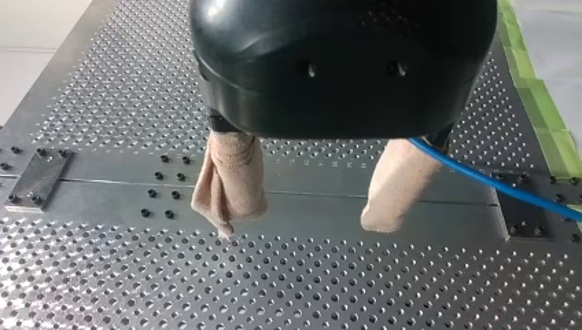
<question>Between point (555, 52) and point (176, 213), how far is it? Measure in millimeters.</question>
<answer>About 708 millimeters.</answer>
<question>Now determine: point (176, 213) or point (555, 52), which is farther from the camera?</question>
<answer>Point (555, 52).</answer>
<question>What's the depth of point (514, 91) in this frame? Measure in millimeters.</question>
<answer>About 676 millimeters.</answer>
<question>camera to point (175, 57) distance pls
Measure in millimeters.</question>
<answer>About 728 millimeters.</answer>
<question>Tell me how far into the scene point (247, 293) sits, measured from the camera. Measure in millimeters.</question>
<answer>About 460 millimeters.</answer>
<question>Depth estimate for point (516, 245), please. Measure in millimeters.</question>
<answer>About 500 millimeters.</answer>
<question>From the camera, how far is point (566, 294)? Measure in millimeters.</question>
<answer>About 461 millimeters.</answer>
